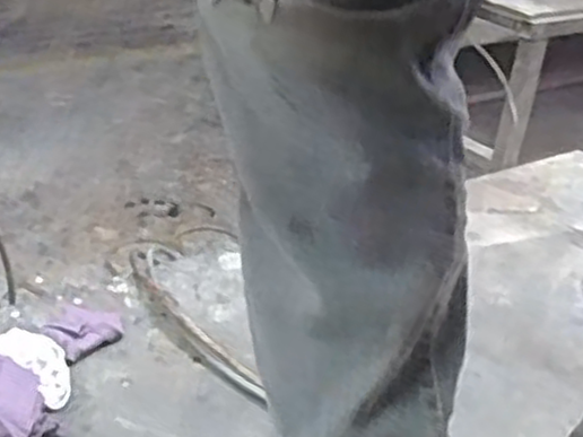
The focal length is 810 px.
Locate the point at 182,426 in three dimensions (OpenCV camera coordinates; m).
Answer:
(-0.115, 0.216, 0.852)

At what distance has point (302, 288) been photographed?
1.557 feet

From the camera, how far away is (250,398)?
2.967 ft

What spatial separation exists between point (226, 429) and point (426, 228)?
468 mm

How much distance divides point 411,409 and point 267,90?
21.2 cm

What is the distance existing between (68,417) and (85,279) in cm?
124.3

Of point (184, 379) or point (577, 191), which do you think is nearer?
point (184, 379)

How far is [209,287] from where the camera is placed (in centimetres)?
106.7

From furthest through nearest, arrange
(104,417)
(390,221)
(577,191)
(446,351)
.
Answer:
(577,191), (104,417), (446,351), (390,221)

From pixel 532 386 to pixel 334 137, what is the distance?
63.1 centimetres

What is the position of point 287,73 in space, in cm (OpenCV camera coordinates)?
(-0.3, -7.5, 42.2)

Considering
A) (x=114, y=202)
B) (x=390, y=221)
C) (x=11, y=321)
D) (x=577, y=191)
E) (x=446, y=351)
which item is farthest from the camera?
(x=114, y=202)

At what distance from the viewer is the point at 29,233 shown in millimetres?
2173

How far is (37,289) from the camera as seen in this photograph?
196.3cm

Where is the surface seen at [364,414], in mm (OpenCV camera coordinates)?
(41, 116, 500)

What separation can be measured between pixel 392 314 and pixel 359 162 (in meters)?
0.096

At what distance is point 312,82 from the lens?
1.381 ft

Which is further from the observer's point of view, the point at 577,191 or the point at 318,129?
the point at 577,191

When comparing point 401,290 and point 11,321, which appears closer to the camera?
point 401,290

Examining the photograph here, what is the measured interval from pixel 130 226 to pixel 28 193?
1.141 ft

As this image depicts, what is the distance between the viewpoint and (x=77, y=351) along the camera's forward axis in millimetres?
912

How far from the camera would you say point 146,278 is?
1071 mm

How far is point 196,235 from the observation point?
2.278m
